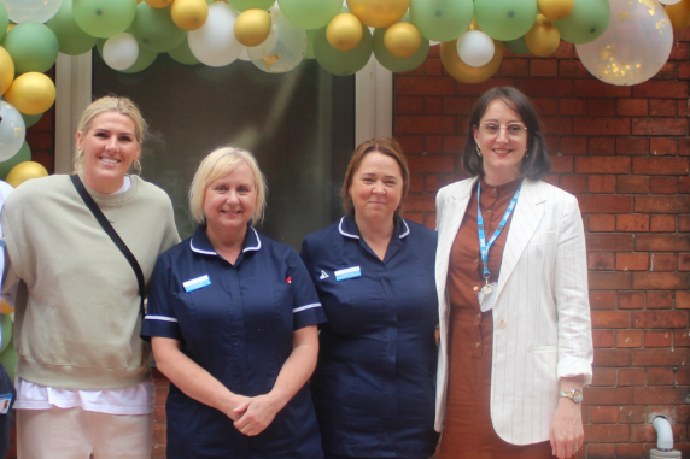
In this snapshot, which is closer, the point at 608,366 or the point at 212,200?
the point at 212,200

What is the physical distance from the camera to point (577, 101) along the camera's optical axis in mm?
4277

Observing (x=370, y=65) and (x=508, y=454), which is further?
(x=370, y=65)

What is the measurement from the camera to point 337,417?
9.48 feet

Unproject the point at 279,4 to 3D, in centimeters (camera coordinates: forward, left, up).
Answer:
(343, 24, 83)

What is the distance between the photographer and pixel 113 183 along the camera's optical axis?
2.75m

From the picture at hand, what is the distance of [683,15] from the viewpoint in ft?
12.8

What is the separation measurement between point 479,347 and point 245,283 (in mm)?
724

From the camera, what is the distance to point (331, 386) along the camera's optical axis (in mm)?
2907

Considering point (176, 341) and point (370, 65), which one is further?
point (370, 65)

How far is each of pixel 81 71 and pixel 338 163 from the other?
1206 millimetres

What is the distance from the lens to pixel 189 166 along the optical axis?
13.4 feet

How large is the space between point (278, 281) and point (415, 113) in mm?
1587

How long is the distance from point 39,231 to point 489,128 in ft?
4.56

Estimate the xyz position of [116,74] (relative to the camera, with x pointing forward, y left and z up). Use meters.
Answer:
(4.03, 1.00, 0.68)

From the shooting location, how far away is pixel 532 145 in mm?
2948

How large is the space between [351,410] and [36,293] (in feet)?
3.30

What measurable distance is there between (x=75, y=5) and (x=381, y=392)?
1.74m

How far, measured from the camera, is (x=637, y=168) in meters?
4.35

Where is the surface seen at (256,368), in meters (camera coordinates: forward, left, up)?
(2.75, 0.26, -0.40)

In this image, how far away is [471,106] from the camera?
13.9 feet
